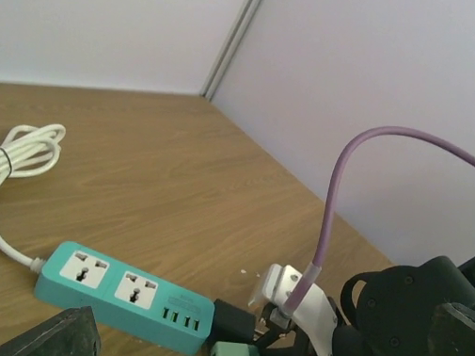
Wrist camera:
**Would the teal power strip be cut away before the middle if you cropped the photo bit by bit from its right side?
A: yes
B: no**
B

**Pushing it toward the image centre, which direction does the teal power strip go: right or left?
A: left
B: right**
B

